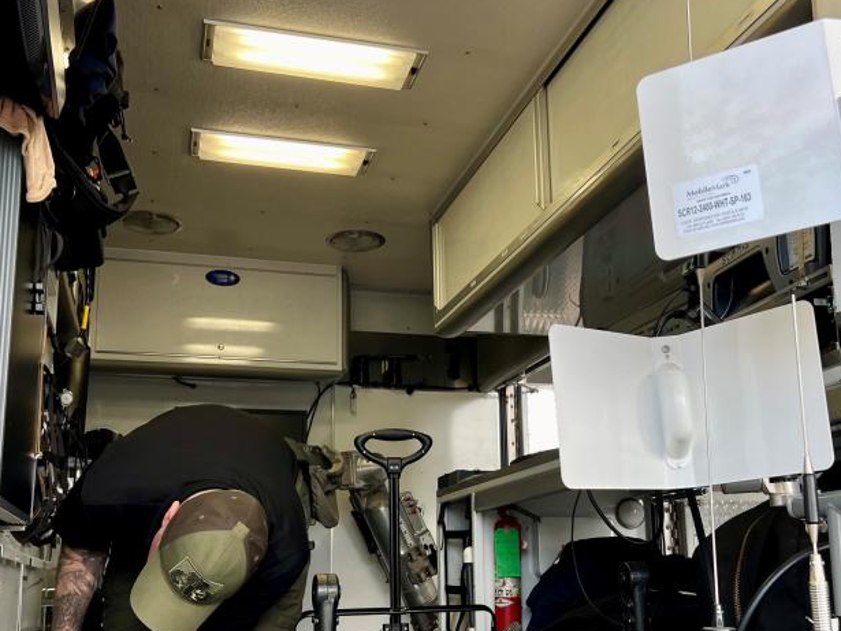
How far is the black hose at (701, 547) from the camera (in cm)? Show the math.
Edge pixels: (693, 490), (712, 601)
Real span ≈ 20.7 cm
Span in the image = sqrt((712 - 693)^2 + (601 - 490)^2) = 113 px
Focal length ≈ 900 px
Depth = focal length * real span / span in the image = 900 * 20.7 / 113 = 164.9 cm
